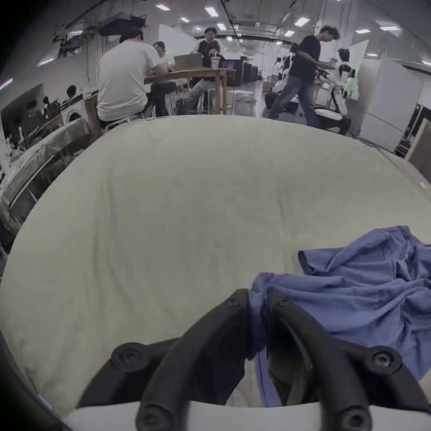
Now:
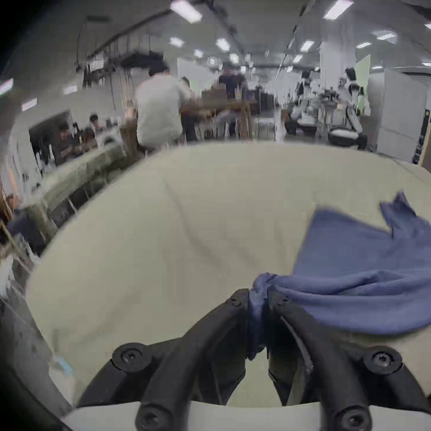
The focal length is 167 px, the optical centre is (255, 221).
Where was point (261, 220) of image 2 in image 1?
[197, 244]
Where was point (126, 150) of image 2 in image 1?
[90, 127]
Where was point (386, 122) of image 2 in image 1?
[373, 109]
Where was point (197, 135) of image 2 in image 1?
[167, 108]
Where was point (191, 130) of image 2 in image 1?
[161, 102]
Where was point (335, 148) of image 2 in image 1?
[317, 130]
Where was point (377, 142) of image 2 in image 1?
[360, 127]
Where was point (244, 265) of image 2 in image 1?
[167, 320]
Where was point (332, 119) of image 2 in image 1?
[316, 98]
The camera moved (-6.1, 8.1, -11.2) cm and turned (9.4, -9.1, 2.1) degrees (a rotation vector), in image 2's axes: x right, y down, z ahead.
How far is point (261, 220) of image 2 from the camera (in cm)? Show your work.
Same point in image 1: (197, 244)
Lens distortion: small
With the camera's turn undone = (197, 244) rotated by (-9.4, 9.1, -2.1) degrees = (225, 273)
Parallax in y = 273 − 220 = 53 px
Pixels from centre = 273 − 221 = 52 px
Depth = (focal length × move down − pixels from centre × move ahead) ÷ parallax = (167 × 8.1 − 52 × (-11.2)) ÷ 53 = (1352.7 − (-582.4)) ÷ 53 = 1935.1 ÷ 53 = 36.5 cm
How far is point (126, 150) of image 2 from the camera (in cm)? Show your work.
Same point in image 1: (90, 127)
Lens distortion: too large to triangulate
Estimated depth ≈ 139.7 cm
